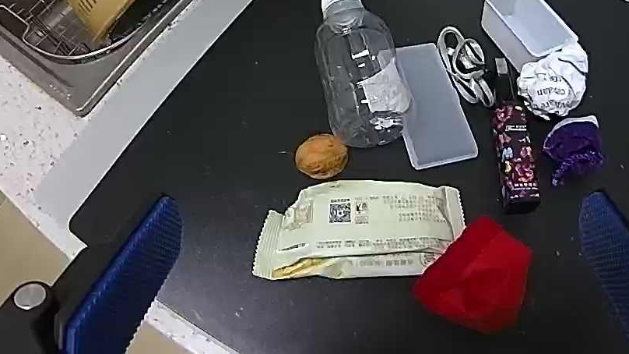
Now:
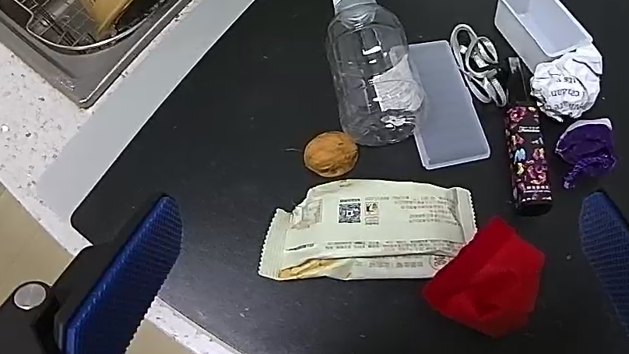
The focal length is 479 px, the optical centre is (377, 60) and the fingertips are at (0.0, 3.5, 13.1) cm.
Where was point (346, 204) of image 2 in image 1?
[337, 205]
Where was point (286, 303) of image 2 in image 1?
[280, 303]
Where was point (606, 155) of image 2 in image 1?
[594, 152]
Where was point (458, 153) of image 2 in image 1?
[446, 153]
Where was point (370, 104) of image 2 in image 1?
[359, 107]
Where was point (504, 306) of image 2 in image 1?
[493, 302]
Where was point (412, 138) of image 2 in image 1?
[400, 139]
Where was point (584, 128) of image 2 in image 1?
[570, 126]
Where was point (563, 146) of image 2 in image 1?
[551, 144]
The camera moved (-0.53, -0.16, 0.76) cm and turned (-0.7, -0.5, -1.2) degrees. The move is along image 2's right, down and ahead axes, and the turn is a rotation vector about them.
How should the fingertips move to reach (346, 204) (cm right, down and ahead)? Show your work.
In image 1: (337, 205)
Lens distortion: small
Corrected for the turn = (337, 205) rotated by (0.7, 0.5, 1.2) degrees = (338, 198)
Parallax in x = 338 − 346 = -8 px, too small to triangulate
Estimated depth ≈ 28.2 cm
Right of the camera ≈ -1.9 cm
Down from the camera ≈ 8.8 cm
Offset = (right, down, depth) − fingertips = (-1.9, 8.8, 28.2) − (0.0, 3.5, 13.1) = (-1.9, 5.3, 15.1) cm
Would the fingertips close on that exact spot? no
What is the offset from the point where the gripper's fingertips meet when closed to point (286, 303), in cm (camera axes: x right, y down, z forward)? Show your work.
In image 1: (280, 303)
Lens distortion: large, but it has little effect on this depth
Corrected for the turn = (280, 303) rotated by (0.7, 0.5, 1.2) degrees = (280, 293)
Parallax in y = 293 − 303 = -10 px
Pixels from centre = 293 − 60 = 233 px
Depth = (focal length × move down − pixels from centre × move ahead) / parallax = (479 × (-0.16) − 233 × 0.76) / (-10) = (-76.64 − 177.08) / (-10) = -253.72 / (-10) = 25.4 cm
Right of the camera ≈ -5.4 cm
Down from the camera ≈ 14.4 cm
Offset = (right, down, depth) − fingertips = (-5.4, 14.4, 25.4) − (0.0, 3.5, 13.1) = (-5.4, 10.9, 12.3) cm
Would the fingertips close on that exact spot? no
